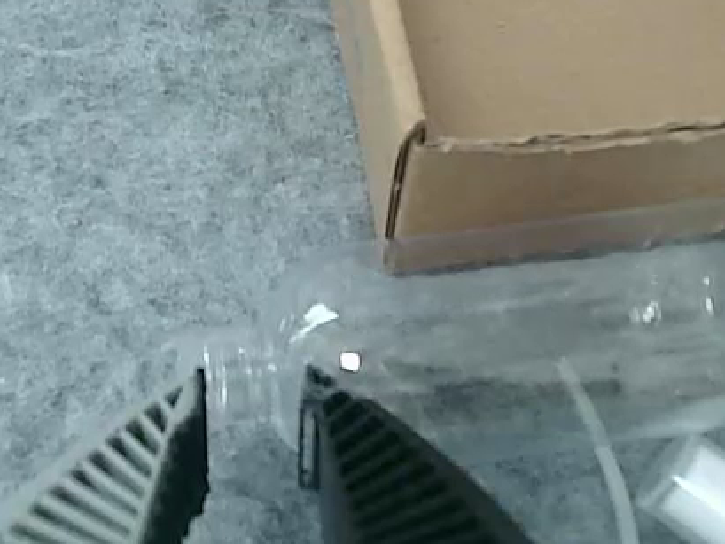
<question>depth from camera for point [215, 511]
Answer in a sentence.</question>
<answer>From the lens, point [215, 511] is about 163 mm away.</answer>
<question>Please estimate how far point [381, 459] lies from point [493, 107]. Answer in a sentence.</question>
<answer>distance from point [381, 459] to point [493, 107] is roughly 126 mm</answer>
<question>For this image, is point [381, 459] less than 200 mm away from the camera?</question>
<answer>Yes</answer>
